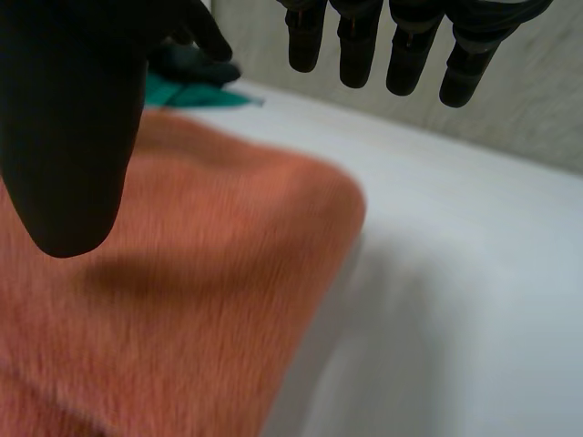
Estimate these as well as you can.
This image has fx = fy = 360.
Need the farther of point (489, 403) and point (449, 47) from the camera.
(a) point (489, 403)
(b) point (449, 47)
b
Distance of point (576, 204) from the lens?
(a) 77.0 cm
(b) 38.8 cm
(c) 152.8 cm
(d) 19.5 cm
b
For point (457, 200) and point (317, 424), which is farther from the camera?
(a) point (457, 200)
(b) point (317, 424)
a
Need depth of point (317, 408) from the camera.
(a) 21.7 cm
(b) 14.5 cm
b
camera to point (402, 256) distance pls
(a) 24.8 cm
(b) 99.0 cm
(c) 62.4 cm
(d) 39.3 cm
a
